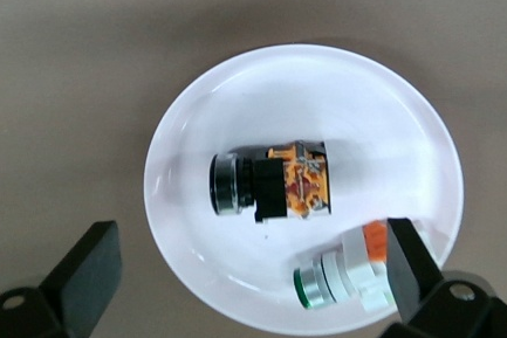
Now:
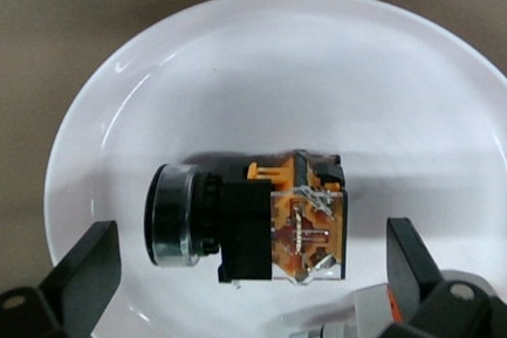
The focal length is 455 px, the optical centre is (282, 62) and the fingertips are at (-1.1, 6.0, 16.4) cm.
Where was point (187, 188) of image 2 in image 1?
[233, 167]
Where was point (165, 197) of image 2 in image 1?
[220, 172]
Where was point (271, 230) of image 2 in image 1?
[284, 186]
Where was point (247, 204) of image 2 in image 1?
[269, 172]
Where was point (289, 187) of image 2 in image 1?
[294, 159]
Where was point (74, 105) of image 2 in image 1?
[162, 120]
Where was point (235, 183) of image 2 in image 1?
[261, 160]
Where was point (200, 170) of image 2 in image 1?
[239, 156]
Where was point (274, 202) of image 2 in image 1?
[285, 168]
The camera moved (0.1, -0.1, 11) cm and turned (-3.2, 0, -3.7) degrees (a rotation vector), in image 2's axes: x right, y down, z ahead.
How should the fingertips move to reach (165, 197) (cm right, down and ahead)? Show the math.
In image 1: (220, 172)
Lens distortion: small
Corrected for the turn = (220, 172) rotated by (3.2, 0, 3.7) degrees = (215, 141)
Parallax in y = 141 - 197 = -56 px
Pixels from centre = 141 - 62 = 79 px
Depth = (focal length * move down - pixels from centre * move ahead) / parallax = (455 * (-0.1) - 79 * 11) / (-56) = (-45.5 - 869) / (-56) = -914.5 / (-56) = 16.3 cm
Right of the camera = (x - centre x) * depth / focal length = (165 - 282) * 16.3 / 455 = -4.2 cm
Down from the camera = (y - centre y) * depth / focal length = (197 - 62) * 16.3 / 455 = 4.8 cm
Offset = (right, down, depth) - fingertips = (-4.2, 4.8, 16.3) - (-1.1, 6.0, 16.4) = (-3.1, -1.2, -0.1) cm
Between the fingers? maybe
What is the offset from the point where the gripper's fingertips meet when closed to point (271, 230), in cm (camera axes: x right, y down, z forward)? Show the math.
In image 1: (284, 186)
Lens distortion: small
Corrected for the turn = (284, 186) rotated by (3.2, 0, 3.7) degrees = (277, 159)
Parallax in y = 159 - 230 = -71 px
Pixels from centre = 159 - 62 = 97 px
Depth = (focal length * move down - pixels from centre * move ahead) / parallax = (455 * (-0.1) - 97 * 11) / (-71) = (-45.5 - 1067) / (-71) = -1112.5 / (-71) = 15.7 cm
Right of the camera = (x - centre x) * depth / focal length = (271 - 282) * 15.7 / 455 = -0.4 cm
Down from the camera = (y - centre y) * depth / focal length = (230 - 62) * 15.7 / 455 = 5.8 cm
Offset = (right, down, depth) - fingertips = (-0.4, 5.8, 15.7) - (-1.1, 6.0, 16.4) = (0.7, -0.2, -0.7) cm
Between the fingers? yes
